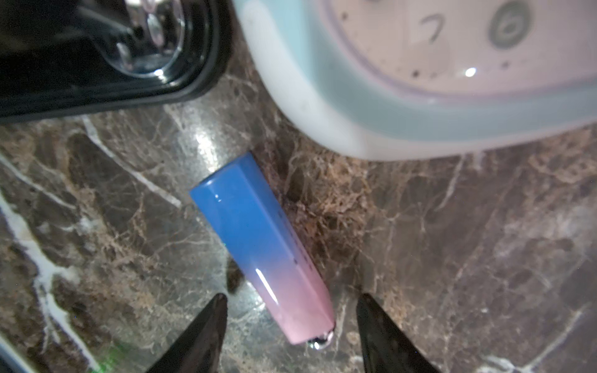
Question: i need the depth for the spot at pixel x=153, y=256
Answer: 3.8 inches

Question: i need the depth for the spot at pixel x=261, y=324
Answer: 4.2 inches

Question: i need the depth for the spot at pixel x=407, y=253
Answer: 3.5 inches

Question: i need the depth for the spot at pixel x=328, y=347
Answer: 4.4 inches

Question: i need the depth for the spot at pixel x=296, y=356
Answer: 4.5 inches

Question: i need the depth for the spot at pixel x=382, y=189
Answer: 3.2 inches

